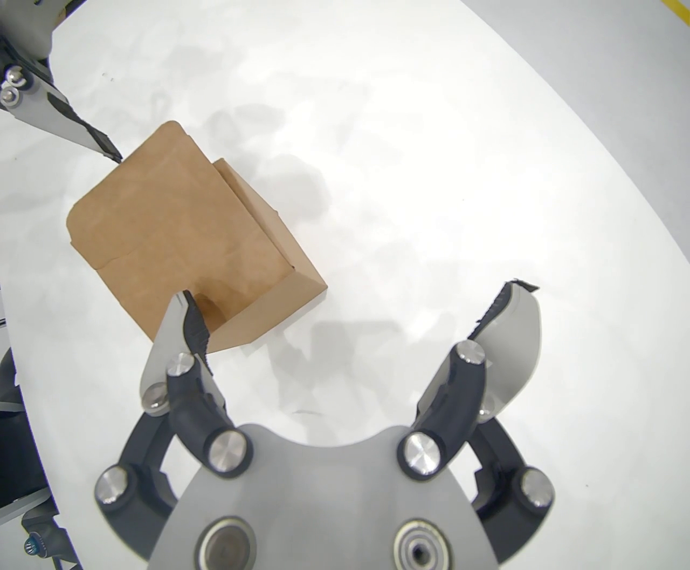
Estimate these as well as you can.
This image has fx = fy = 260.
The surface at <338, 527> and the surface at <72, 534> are 381 millimeters apart.
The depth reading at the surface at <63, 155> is 294 millimeters.
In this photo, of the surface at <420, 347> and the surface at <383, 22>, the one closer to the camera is the surface at <420, 347>.
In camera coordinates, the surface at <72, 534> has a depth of 228 millimeters.
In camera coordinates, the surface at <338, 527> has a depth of 51 millimeters.
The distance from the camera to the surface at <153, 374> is 79 millimeters.
